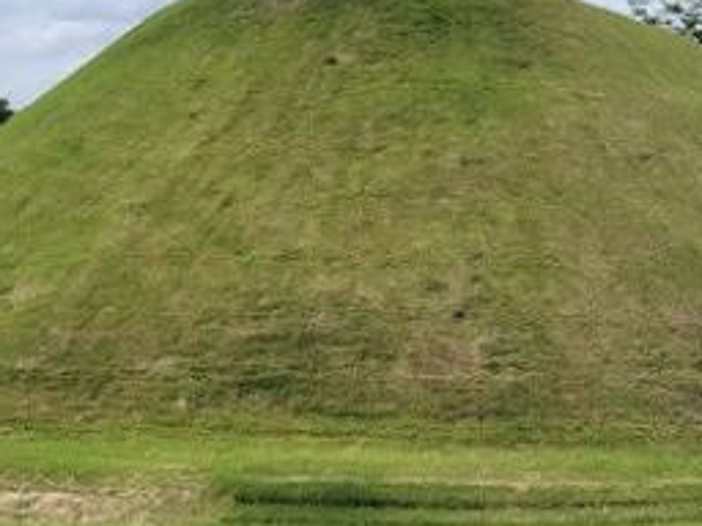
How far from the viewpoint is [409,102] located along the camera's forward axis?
28.2m

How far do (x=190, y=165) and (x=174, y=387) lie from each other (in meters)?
6.78

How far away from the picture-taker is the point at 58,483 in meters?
18.9

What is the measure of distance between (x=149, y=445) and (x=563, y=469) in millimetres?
5914

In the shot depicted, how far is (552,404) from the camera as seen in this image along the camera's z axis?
20.7 m

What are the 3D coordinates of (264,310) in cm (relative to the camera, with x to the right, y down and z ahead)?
(-135, 77, 2327)

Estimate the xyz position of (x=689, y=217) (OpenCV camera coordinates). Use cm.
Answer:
(627, -84, 2562)

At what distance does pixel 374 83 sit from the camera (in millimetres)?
29035

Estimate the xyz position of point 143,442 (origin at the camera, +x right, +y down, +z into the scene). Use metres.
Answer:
(-2.88, 2.55, 20.73)

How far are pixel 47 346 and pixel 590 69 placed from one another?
13318mm

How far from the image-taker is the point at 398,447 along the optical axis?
65.4 ft

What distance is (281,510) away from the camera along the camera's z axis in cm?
1778

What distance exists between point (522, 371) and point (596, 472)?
302cm

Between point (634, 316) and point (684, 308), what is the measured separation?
961 millimetres

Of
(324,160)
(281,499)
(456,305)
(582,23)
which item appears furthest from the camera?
(582,23)

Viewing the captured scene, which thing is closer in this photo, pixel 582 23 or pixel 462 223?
pixel 462 223

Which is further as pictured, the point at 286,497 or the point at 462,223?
the point at 462,223

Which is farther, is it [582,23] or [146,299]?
[582,23]

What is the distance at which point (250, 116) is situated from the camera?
2877 centimetres

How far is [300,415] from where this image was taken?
2110 centimetres

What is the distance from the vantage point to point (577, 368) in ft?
70.3

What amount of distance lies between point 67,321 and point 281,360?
397 centimetres

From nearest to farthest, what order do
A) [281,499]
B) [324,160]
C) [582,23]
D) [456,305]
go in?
[281,499], [456,305], [324,160], [582,23]
